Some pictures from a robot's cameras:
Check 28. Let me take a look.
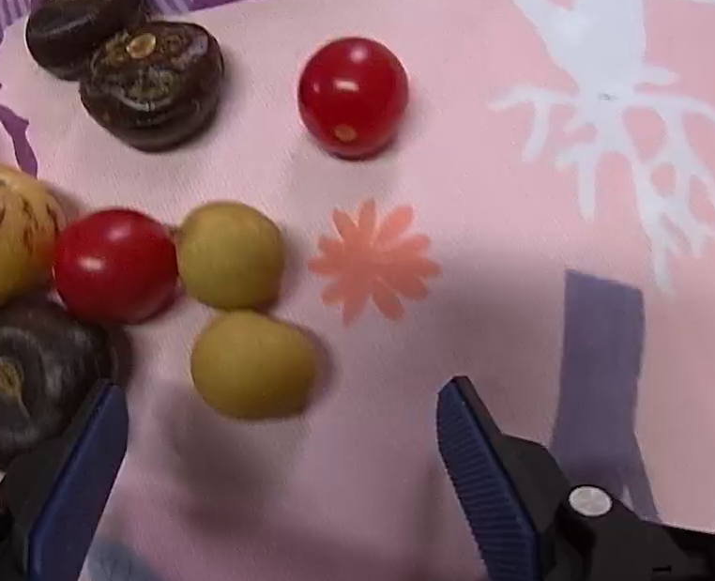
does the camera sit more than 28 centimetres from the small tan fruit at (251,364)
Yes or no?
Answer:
no
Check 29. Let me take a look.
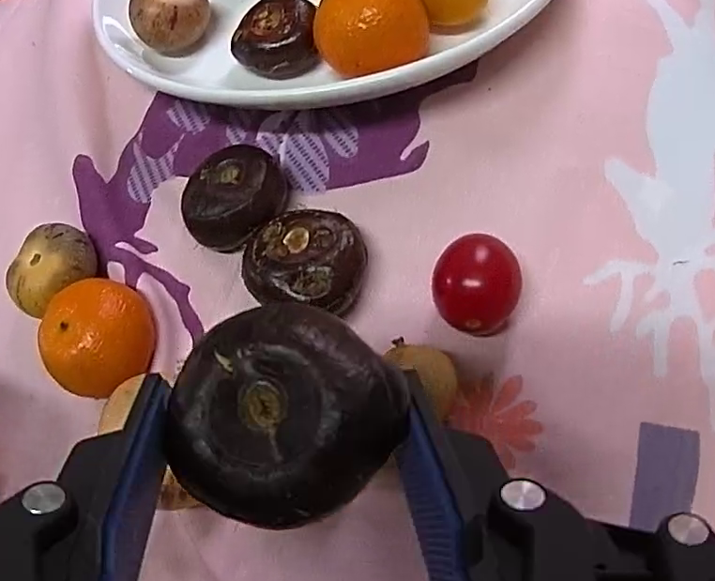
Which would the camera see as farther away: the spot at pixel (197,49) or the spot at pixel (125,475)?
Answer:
the spot at pixel (197,49)
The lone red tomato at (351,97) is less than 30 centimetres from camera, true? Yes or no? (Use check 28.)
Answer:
yes
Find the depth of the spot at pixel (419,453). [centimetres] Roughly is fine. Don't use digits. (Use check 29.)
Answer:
ten centimetres
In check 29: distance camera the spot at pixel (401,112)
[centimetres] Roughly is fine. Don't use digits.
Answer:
twenty-three centimetres
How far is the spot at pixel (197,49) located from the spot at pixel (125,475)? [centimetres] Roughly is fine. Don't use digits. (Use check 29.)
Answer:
twenty-four centimetres
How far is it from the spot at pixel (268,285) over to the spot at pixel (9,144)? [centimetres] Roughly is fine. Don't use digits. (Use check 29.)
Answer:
twenty centimetres
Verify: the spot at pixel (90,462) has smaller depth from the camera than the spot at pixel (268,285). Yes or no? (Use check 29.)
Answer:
yes
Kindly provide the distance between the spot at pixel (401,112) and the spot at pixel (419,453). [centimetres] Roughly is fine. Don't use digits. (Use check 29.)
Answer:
seventeen centimetres
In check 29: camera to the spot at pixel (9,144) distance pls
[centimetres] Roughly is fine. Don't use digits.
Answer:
twenty-seven centimetres
